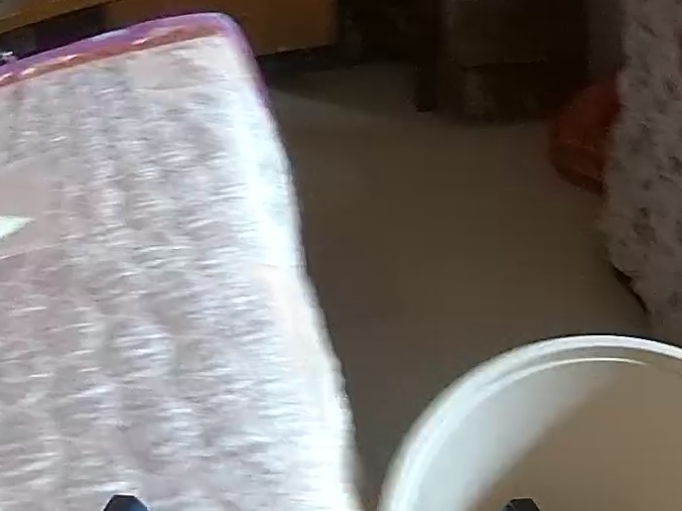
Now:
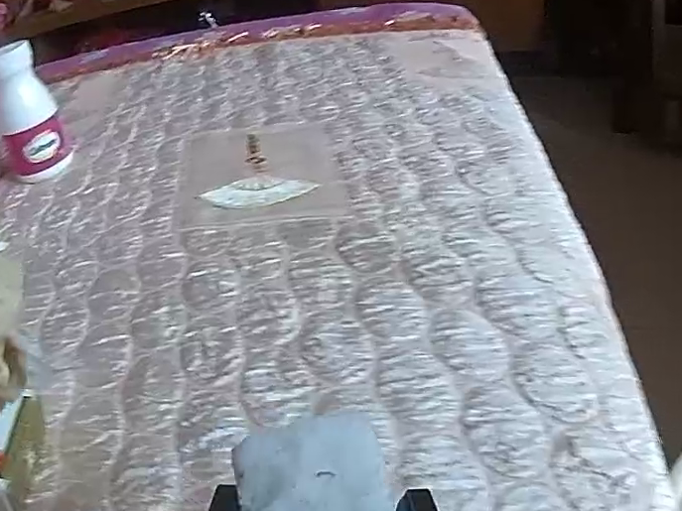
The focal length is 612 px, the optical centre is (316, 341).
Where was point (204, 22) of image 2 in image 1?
[1, 62]
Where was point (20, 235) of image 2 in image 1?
out of view
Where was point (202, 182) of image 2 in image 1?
out of view
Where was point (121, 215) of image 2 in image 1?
out of view
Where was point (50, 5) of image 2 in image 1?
out of view
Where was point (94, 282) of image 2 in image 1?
out of view
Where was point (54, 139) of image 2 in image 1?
out of view
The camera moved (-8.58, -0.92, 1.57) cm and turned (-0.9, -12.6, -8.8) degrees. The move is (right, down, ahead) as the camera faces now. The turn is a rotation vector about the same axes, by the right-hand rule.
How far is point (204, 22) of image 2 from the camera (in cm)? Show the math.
Same point in image 1: (1, 62)
Lens distortion: too large to triangulate
Depth by eye: about 131.7 cm
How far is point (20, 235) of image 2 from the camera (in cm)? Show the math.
Same point in image 1: out of view, so can't triangulate
Depth by eye: about 37.5 cm
